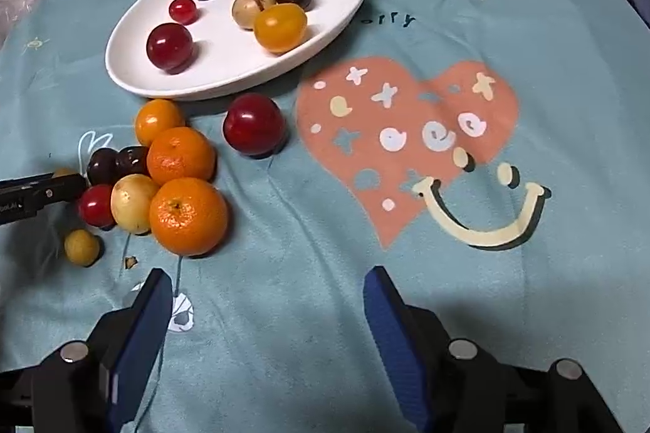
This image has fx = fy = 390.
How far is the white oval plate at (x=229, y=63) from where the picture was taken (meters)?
Somewhere near 0.309 m.
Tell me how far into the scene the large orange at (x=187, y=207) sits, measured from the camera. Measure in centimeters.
Close to 20.6 cm.
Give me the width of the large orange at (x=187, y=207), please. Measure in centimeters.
Close to 4.5 cm.
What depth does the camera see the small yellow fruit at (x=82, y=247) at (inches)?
I'd say 9.4 in.
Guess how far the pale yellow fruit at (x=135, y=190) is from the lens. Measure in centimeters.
Around 23.1 cm.
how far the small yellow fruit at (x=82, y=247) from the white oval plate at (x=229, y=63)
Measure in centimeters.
Somewhere around 18.5 cm.
